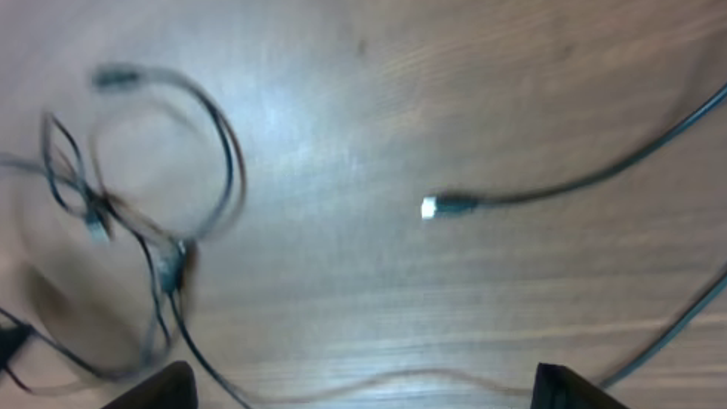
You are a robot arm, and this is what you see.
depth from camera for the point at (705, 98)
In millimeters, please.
It's roughly 196 mm from the lens.
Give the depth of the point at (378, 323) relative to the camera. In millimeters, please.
Approximately 298 mm.
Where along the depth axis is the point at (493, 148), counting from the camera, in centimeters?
24.0 cm or so.
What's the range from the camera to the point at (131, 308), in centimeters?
The depth is 41.2 cm.
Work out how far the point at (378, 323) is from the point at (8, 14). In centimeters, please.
38.5 cm
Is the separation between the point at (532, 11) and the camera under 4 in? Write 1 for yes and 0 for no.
0
